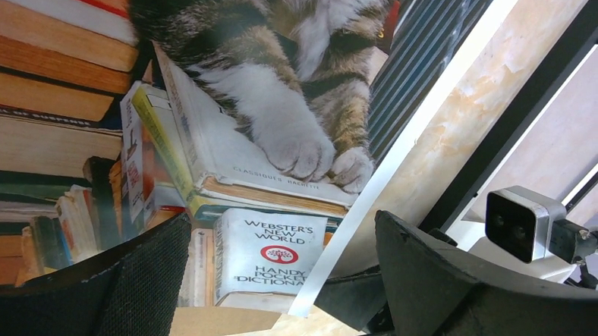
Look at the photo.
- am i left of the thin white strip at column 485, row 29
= yes
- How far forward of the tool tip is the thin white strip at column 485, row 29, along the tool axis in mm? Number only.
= 94
